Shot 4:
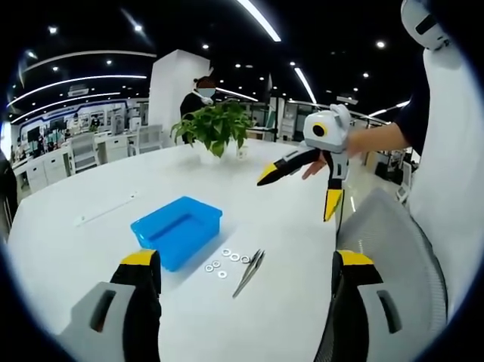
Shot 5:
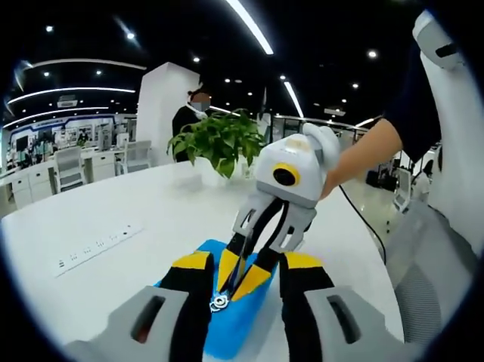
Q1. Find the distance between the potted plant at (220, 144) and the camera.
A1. 57.7cm.

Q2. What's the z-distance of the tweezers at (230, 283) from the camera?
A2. 13.3cm.

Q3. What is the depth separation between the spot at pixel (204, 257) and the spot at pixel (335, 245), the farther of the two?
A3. 22.6cm.

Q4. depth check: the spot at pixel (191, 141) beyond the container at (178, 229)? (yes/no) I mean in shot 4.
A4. Yes.

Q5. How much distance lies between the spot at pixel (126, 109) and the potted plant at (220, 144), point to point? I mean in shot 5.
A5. 593.7cm.

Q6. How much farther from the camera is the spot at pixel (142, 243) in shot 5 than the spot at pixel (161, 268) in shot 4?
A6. 4.4cm.

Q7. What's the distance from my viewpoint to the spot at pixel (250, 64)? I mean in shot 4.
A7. 349.2cm.

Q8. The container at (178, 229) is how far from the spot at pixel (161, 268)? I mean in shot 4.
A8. 11.2cm.

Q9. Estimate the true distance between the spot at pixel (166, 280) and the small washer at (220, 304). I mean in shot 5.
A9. 16.0cm.

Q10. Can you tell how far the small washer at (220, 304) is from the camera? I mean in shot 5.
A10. 17.0cm.

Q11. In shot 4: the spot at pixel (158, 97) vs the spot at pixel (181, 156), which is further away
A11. The spot at pixel (158, 97).

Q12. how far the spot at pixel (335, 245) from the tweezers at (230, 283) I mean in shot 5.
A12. 30.1cm.

